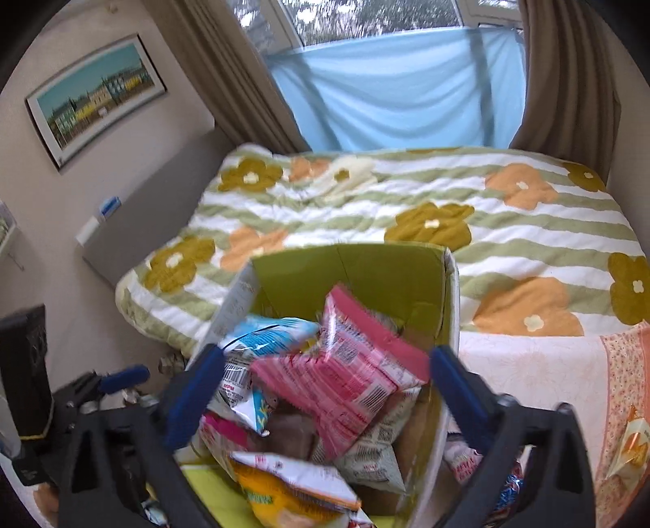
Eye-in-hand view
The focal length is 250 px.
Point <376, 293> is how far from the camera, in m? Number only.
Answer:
0.28
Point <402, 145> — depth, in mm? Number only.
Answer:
1159
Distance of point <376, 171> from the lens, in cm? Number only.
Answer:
89
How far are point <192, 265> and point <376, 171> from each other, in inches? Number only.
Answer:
30
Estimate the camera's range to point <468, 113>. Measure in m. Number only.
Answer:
0.88
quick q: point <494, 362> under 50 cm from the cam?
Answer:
Yes
